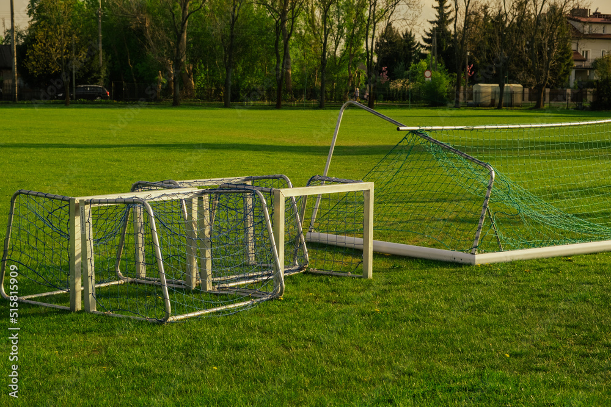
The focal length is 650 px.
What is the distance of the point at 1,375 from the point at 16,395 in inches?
12.5

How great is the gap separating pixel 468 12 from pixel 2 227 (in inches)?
2108

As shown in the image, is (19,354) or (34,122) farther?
(34,122)

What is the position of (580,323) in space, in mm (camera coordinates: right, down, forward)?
(2092, 917, 4949)

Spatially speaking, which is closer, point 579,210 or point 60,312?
point 60,312

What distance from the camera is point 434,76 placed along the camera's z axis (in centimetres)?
5503

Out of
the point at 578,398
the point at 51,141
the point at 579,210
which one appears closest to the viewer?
the point at 578,398

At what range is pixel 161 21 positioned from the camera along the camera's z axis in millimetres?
64375

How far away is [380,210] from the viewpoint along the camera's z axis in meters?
9.91

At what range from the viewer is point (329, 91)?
61.4m

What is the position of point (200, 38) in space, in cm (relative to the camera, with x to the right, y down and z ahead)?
(-1080, -1700, 6694)

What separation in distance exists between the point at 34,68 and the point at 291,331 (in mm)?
55260

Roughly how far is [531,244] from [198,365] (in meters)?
4.91

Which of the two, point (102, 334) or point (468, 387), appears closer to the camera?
point (468, 387)

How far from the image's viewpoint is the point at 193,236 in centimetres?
577

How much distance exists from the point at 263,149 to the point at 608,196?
31.8ft

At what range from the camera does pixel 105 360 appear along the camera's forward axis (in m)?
4.24

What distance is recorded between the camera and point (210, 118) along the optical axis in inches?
1339

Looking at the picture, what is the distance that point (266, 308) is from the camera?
5352 millimetres

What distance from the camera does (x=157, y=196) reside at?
216 inches

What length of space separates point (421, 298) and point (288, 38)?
51.8 meters

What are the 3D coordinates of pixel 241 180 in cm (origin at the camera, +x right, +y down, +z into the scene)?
(-68, -24, 695)

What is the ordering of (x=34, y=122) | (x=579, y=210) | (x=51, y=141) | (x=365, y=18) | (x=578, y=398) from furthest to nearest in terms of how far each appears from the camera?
(x=365, y=18), (x=34, y=122), (x=51, y=141), (x=579, y=210), (x=578, y=398)
